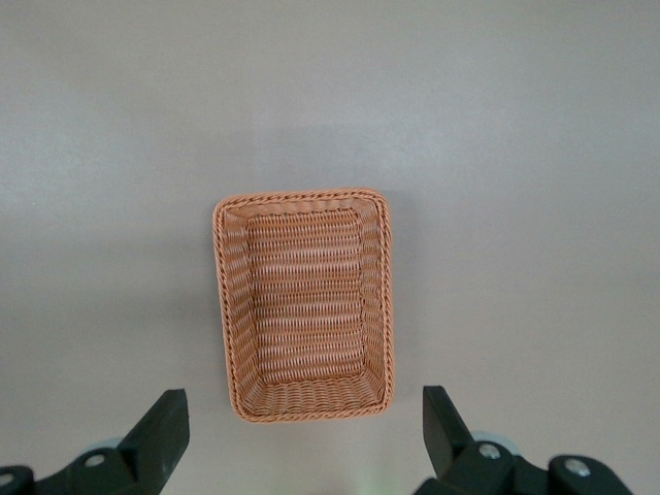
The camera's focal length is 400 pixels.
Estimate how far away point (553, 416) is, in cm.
67.1
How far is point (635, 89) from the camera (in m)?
0.58
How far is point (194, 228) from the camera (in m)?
0.61
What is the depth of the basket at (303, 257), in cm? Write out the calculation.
Actual size ~ 33.8 cm
Opposite edges: (299, 192), (312, 418)
Apparent size = sqrt((312 - 299)**2 + (418 - 192)**2) = 226 px
Distance from the camera = focal length * actual size / apparent size = 400 * 33.8 / 226 = 59.8 cm
